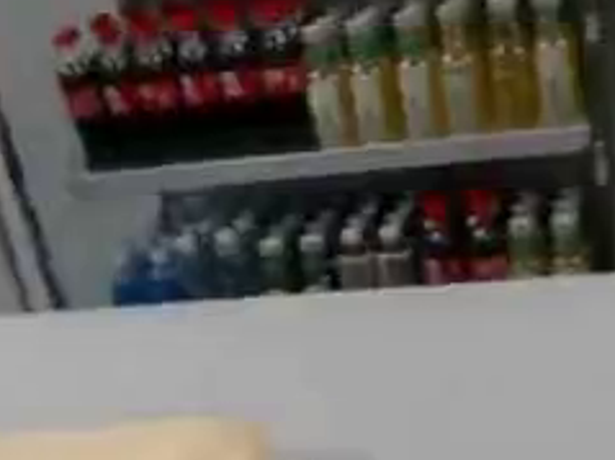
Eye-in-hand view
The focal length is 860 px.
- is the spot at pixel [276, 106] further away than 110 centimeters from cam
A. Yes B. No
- A.
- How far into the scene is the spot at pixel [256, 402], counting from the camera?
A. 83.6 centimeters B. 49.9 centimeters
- B.
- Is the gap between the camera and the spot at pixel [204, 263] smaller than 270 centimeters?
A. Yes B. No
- A.
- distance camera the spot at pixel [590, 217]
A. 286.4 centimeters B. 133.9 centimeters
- B.
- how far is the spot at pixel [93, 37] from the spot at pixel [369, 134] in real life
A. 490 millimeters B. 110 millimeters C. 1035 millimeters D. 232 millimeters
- A.
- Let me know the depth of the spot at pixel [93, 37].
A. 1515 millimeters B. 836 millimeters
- A.
